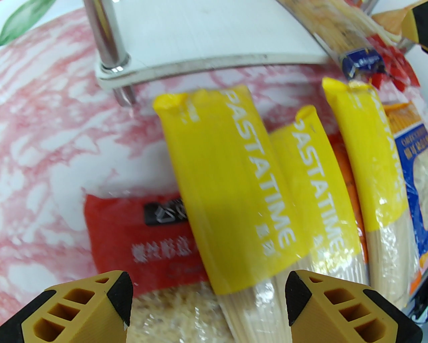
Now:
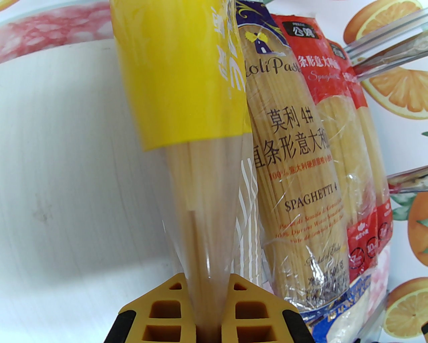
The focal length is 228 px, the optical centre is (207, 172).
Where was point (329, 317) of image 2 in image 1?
[406, 154]
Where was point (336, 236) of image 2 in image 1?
[348, 26]
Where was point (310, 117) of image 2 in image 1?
out of view
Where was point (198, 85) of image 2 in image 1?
out of view
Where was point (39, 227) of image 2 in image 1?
[203, 14]
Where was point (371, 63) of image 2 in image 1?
out of view
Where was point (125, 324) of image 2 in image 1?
on the gripper
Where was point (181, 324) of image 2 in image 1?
on the gripper
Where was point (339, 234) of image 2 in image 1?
[350, 27]
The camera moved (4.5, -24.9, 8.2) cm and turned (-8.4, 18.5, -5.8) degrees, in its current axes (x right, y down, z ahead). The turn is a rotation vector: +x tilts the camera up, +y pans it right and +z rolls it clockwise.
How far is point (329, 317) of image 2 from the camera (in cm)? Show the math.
Same point in image 1: (406, 154)
Lens distortion: too large to triangulate
Depth ≈ 23.1 cm
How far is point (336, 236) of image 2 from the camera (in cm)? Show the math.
Same point in image 1: (348, 26)
Lens distortion: too large to triangulate
Depth ≈ 13.6 cm
